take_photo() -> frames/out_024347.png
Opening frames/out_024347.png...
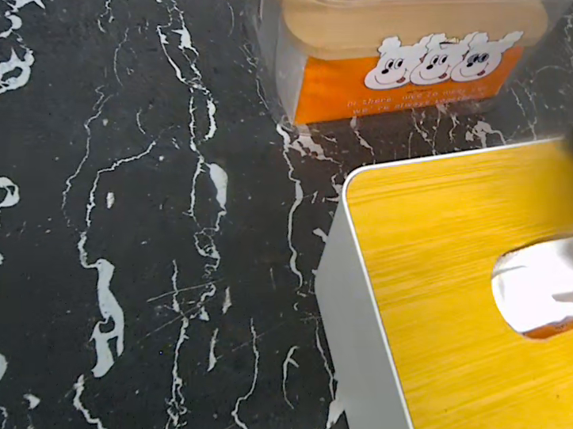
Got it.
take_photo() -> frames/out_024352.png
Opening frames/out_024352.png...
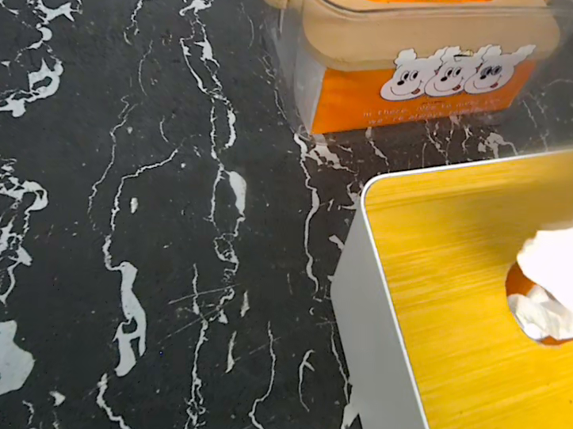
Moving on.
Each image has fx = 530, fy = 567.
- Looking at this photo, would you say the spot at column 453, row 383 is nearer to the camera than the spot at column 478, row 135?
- yes
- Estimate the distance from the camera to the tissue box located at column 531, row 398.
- 182mm
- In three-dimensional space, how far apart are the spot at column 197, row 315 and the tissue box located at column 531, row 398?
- 164mm
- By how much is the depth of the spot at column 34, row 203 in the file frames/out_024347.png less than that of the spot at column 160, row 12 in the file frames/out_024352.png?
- 74mm
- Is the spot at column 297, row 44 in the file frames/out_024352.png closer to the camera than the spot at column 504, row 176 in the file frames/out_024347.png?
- no
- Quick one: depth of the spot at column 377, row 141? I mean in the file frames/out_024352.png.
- 340mm
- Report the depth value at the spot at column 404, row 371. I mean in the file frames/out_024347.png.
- 181mm
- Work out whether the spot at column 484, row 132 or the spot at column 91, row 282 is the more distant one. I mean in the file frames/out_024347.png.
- the spot at column 484, row 132
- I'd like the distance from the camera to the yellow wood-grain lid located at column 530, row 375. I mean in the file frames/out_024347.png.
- 182mm
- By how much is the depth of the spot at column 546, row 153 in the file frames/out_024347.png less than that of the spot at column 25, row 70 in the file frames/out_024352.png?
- 111mm
